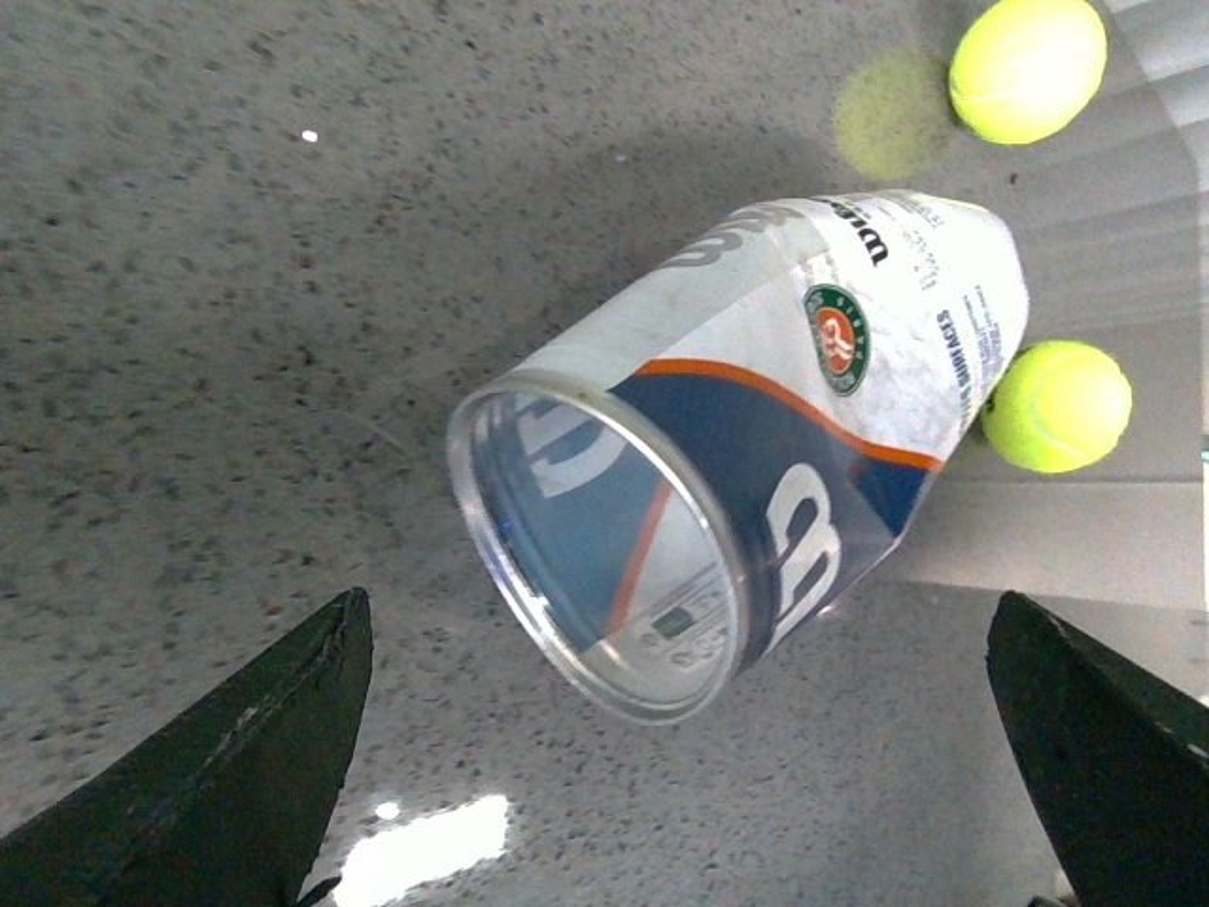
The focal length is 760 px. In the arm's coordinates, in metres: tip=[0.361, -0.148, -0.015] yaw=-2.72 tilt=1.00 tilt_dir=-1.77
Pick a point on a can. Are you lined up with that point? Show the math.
Can: pixel (707, 458)
Going straight down, the gripper lands at: (386, 624)
Error right in the picture ≈ 0.019 m
Error up in the picture ≈ 0.028 m
Picture right, in the arm's axes = (cos(yaw), sin(yaw)) = (cos(-2.72), sin(-2.72)) = (-0.912, -0.409)
Picture up, in the arm's axes = (-sin(yaw), cos(yaw)) = (0.409, -0.912)
Move = error right × picture right + error up × picture up = 0.019 × (-0.912, -0.409) + 0.028 × (0.409, -0.912) = (-0.006, -0.033) m
Target = tip + move = (0.361, -0.148) + (-0.006, -0.033) = (0.355, -0.181) m
Distance to move = √((-0.006)² + (-0.033)²) = 0.034 m
Lined up (within 0.02 m)? 0.034 ≥ 0.02, so no
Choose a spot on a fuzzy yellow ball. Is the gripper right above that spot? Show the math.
Fuzzy yellow ball: pixel (1026, 70)
Going straight down, the gripper lands at: (386, 624)
Error right in the picture ≈ 0.263 m
Error up in the picture ≈ 0.258 m
Picture right, in the arm's axes = (cos(yaw), sin(yaw)) = (cos(-2.72), sin(-2.72)) = (-0.912, -0.409)
Picture up, in the arm's axes = (-sin(yaw), cos(yaw)) = (0.409, -0.912)
Move = error right × picture right + error up × picture up = 0.263 × (-0.912, -0.409) + 0.258 × (0.409, -0.912) = (-0.134, -0.343) m
Target = tip + move = (0.361, -0.148) + (-0.134, -0.343) = (0.227, -0.491) m
Distance to move = √((-0.134)² + (-0.343)²) = 0.368 m
Lined up (within 0.02 m)? 0.368 ≥ 0.02, so no
